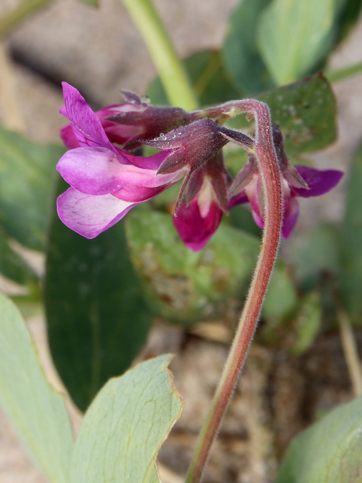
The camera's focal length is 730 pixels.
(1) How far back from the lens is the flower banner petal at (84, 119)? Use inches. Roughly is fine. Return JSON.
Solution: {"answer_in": 4}
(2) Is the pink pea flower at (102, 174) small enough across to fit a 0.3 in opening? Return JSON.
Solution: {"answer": false}
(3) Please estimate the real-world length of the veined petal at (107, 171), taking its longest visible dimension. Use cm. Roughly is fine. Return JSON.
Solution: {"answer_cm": 2}
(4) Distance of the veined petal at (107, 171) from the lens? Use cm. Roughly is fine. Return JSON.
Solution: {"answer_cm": 11}
